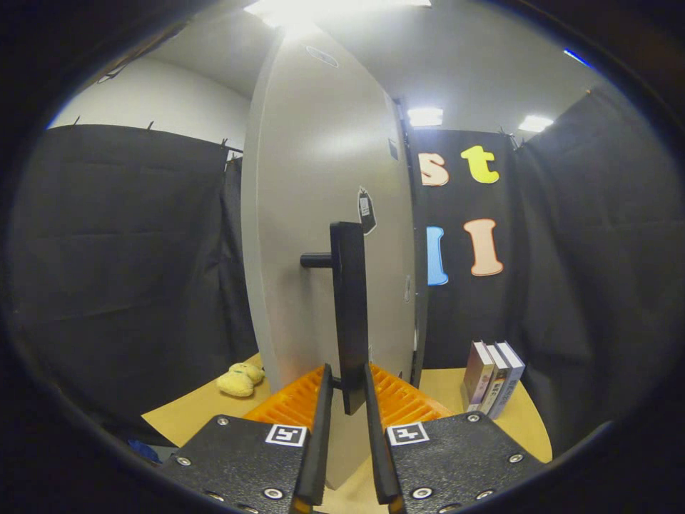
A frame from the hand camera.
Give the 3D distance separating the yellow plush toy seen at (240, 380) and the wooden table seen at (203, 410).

approx. 20.8 centimetres

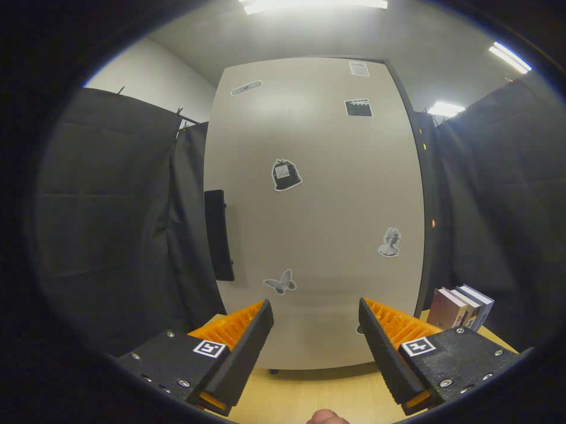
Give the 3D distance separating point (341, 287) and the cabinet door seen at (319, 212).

approx. 14.9 centimetres

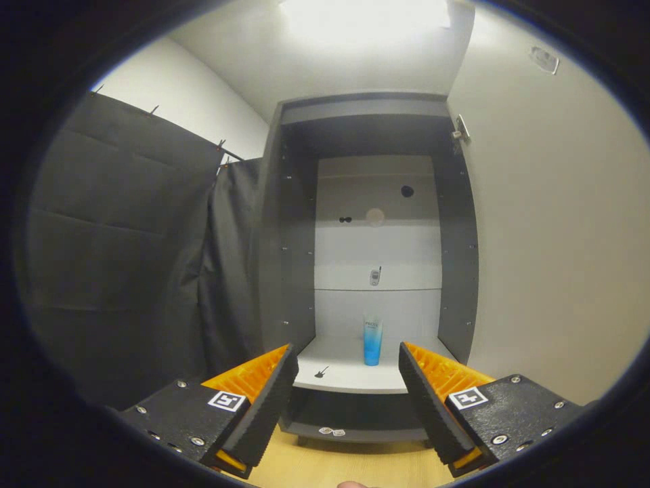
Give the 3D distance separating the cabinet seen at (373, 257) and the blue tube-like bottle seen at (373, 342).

approx. 26.1 centimetres

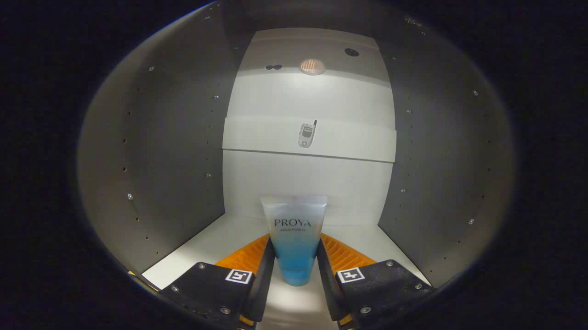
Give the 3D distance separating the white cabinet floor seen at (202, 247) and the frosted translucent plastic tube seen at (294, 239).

approx. 16.7 centimetres

